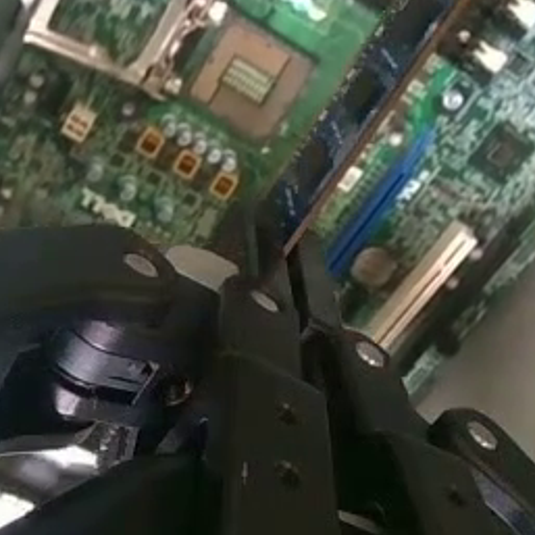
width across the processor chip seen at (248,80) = 39 millimetres.
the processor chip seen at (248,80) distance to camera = 342 millimetres.
